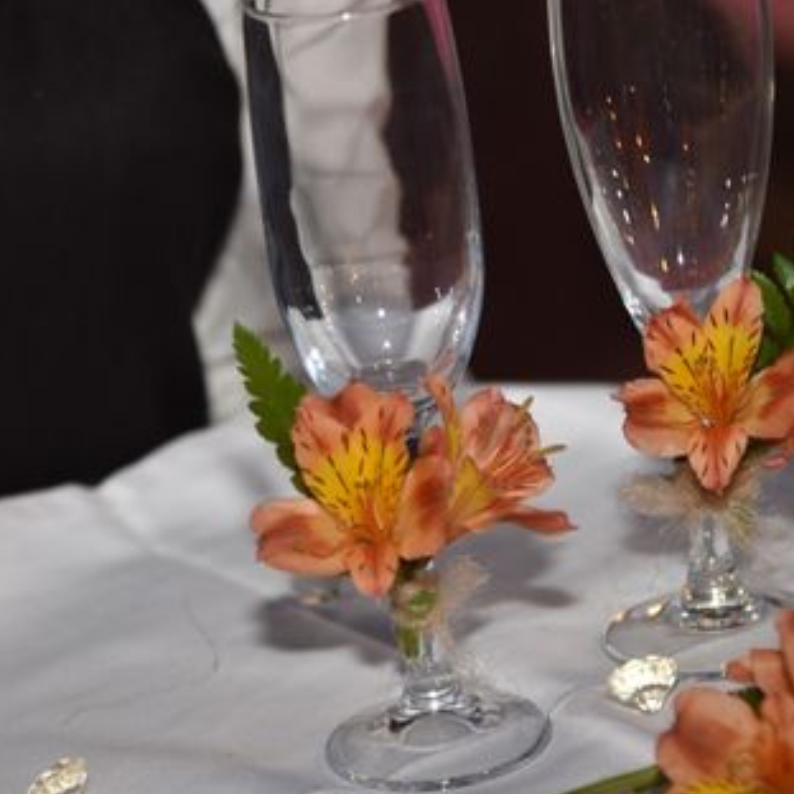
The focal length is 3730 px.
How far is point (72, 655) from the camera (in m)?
1.05
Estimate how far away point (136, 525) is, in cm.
112.5
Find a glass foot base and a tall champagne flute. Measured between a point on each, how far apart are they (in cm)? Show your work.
Glass foot base: pixel (438, 744), depth: about 95.6 cm
Tall champagne flute: pixel (375, 278), depth: about 94.5 cm
Offset across the image: about 12.0 cm
Depth offset = 95.6 - 94.5 = 1.1 cm
Total distance = sqrt(offset across the image^2 + depth offset^2) = sqrt(12.0^2 + 1.1^2) = 12.1 cm
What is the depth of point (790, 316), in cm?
96.7
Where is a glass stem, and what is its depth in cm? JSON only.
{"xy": [421, 645], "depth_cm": 95.6}
